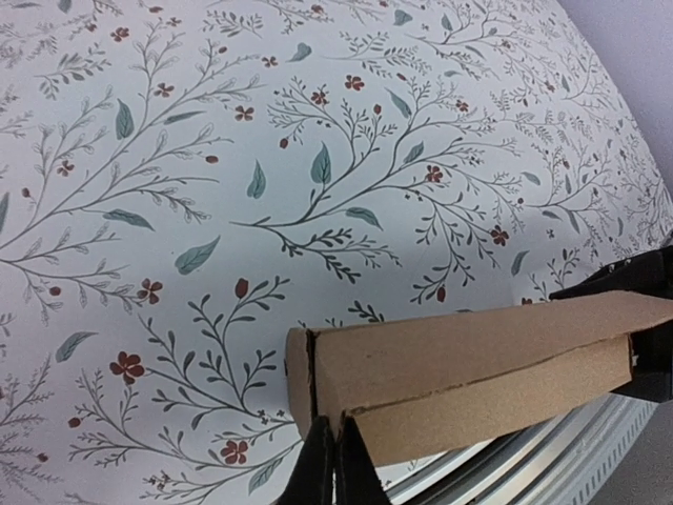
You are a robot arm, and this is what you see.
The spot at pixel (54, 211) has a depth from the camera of 178mm.
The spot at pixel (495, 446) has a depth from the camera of 230mm.
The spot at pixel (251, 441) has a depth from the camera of 181mm.
